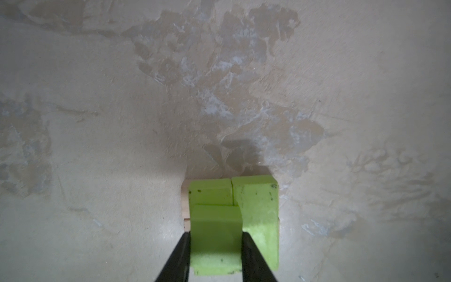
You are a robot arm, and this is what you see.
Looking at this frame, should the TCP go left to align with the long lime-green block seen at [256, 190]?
Nope.
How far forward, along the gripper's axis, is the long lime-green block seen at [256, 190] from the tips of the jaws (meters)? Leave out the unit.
0.017
